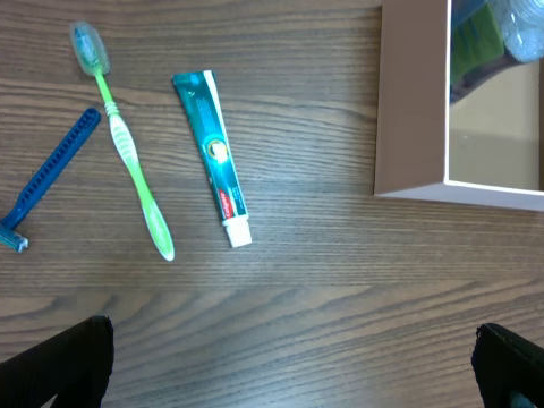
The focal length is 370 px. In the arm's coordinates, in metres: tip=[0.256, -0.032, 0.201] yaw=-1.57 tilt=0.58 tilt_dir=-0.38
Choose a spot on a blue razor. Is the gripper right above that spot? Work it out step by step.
Blue razor: pixel (1, 230)
Going straight down, the gripper lands at: (232, 266)
Gap right in the image: about -0.158 m
Gap up in the image: about 0.026 m
Image right, in the arm's axes = (cos(yaw), sin(yaw)) = (cos(-1.57), sin(-1.57)) = (0.001, -1.000)
Image up, in the arm's axes = (-sin(yaw), cos(yaw)) = (1.000, 0.001)
Move = gap right * image right + gap up * image up = -0.158 * (0.001, -1.000) + 0.026 * (1.000, 0.001) = (0.026, 0.158) m
New position = tip + move = (0.256, -0.032) + (0.026, 0.158) = (0.282, 0.126) m
Length of the move = sqrt(0.026^2 + 0.158^2) = 0.160 m
Lined up (within 0.02 m)? 0.160 >= 0.02, so no
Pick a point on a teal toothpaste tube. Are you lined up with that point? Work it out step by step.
Teal toothpaste tube: pixel (195, 84)
Going straight down, the gripper lands at: (232, 266)
Gap right in the image: about -0.034 m
Gap up in the image: about 0.145 m
Image right, in the arm's axes = (cos(yaw), sin(yaw)) = (cos(-1.57), sin(-1.57)) = (0.001, -1.000)
Image up, in the arm's axes = (-sin(yaw), cos(yaw)) = (1.000, 0.001)
Move = gap right * image right + gap up * image up = -0.034 * (0.001, -1.000) + 0.145 * (1.000, 0.001) = (0.145, 0.034) m
New position = tip + move = (0.256, -0.032) + (0.145, 0.034) = (0.401, 0.002) m
Length of the move = sqrt(0.145^2 + 0.034^2) = 0.149 m
Lined up (within 0.02 m)? 0.149 >= 0.02, so no
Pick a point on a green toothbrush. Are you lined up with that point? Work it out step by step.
Green toothbrush: pixel (86, 40)
Going straight down, the gripper lands at: (232, 266)
Gap right in the image: about -0.111 m
Gap up in the image: about 0.164 m
Image right, in the arm's axes = (cos(yaw), sin(yaw)) = (cos(-1.57), sin(-1.57)) = (0.001, -1.000)
Image up, in the arm's axes = (-sin(yaw), cos(yaw)) = (1.000, 0.001)
Move = gap right * image right + gap up * image up = -0.111 * (0.001, -1.000) + 0.164 * (1.000, 0.001) = (0.164, 0.111) m
New position = tip + move = (0.256, -0.032) + (0.164, 0.111) = (0.420, 0.079) m
Length of the move = sqrt(0.164^2 + 0.111^2) = 0.198 m
Lined up (within 0.02 m)? 0.198 >= 0.02, so no
